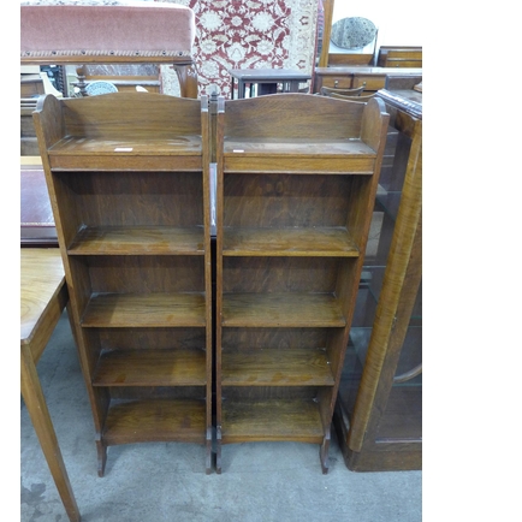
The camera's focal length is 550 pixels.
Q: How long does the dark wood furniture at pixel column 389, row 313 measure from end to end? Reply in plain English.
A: I make the dark wood furniture at pixel column 389, row 313 about 3.9 feet.
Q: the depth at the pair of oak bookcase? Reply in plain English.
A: Close to 5.1 feet.
